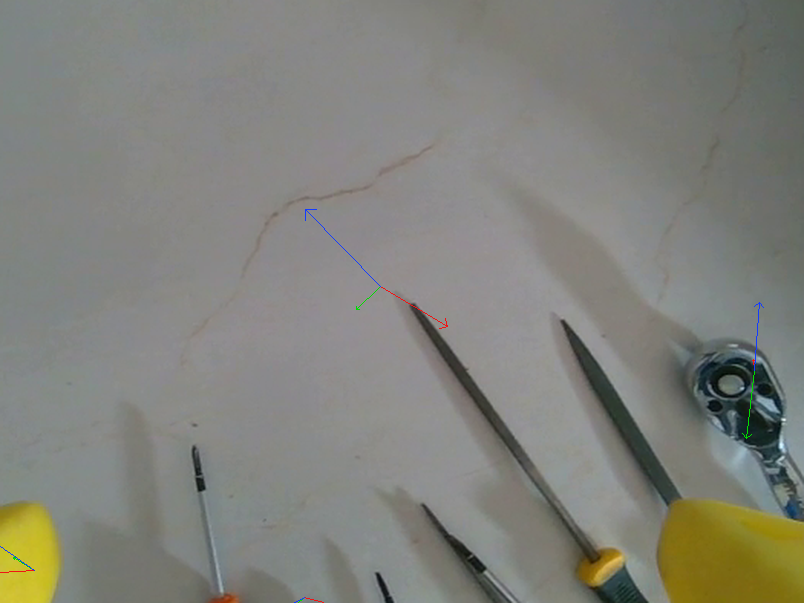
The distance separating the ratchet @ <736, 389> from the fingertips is 18.6 centimeters.
